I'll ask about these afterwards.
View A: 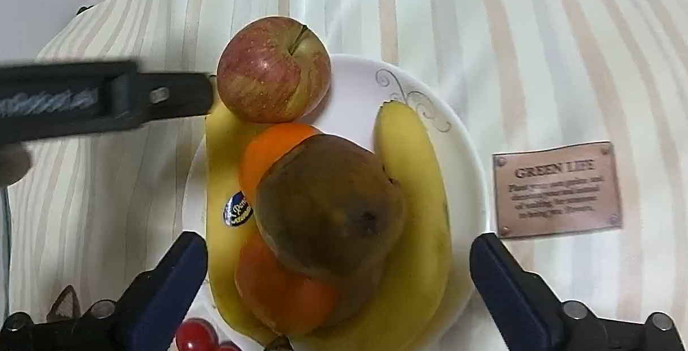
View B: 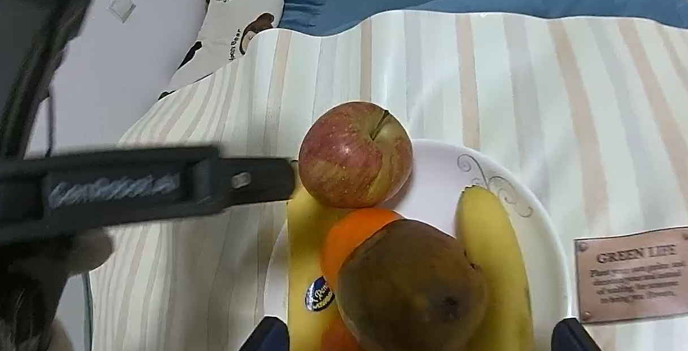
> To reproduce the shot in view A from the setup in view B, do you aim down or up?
Down.
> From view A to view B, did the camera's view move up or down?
Up.
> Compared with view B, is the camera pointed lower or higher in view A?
Lower.
